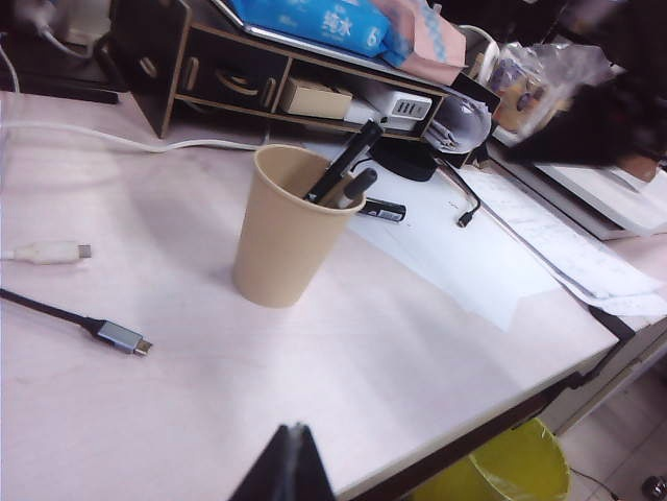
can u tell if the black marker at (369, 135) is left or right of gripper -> right
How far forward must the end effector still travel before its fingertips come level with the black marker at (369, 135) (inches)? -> 9.2
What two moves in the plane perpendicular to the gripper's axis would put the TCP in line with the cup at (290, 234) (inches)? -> left: 1.0, then down: 2.0
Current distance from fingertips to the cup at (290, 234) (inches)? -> 7.8
